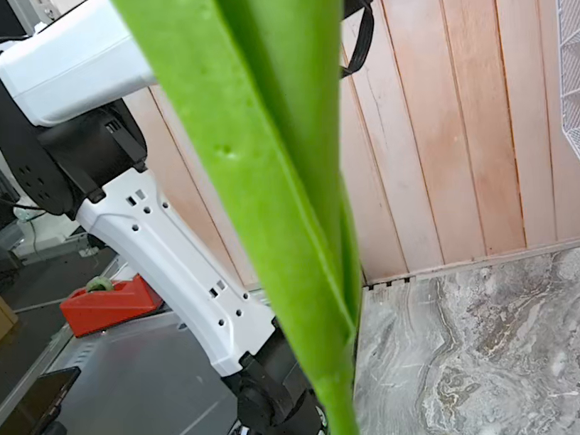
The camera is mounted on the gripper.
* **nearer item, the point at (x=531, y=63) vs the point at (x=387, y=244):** point at (x=531, y=63)
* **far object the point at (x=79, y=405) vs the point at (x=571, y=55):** point at (x=79, y=405)
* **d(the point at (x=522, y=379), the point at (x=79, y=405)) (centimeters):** 62.5
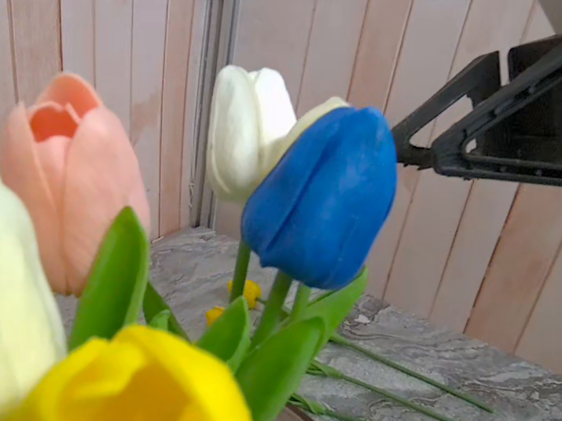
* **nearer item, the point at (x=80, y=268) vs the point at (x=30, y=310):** point at (x=30, y=310)
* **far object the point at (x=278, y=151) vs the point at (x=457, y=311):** point at (x=457, y=311)
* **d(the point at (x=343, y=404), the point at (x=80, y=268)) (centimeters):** 46.8
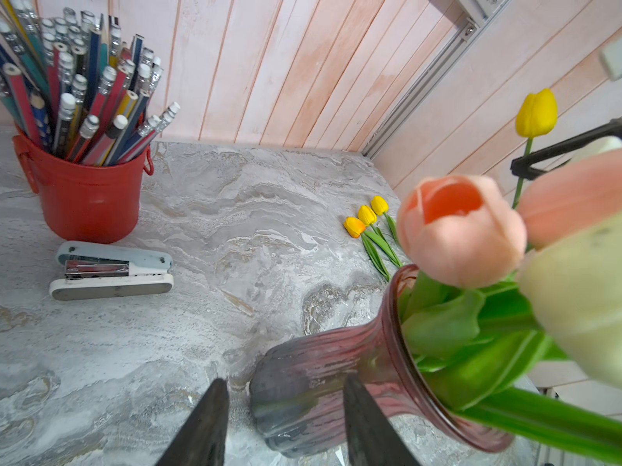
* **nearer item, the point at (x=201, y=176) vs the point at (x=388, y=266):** point at (x=201, y=176)
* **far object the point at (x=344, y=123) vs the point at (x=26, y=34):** point at (x=344, y=123)
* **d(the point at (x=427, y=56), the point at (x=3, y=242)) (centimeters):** 81.8
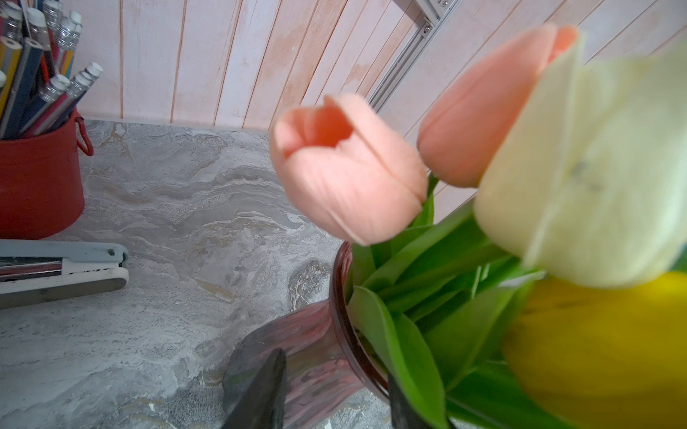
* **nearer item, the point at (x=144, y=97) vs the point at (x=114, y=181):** point at (x=114, y=181)
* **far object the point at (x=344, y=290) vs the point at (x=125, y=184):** point at (x=125, y=184)
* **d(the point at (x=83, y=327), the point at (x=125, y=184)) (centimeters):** 16.7
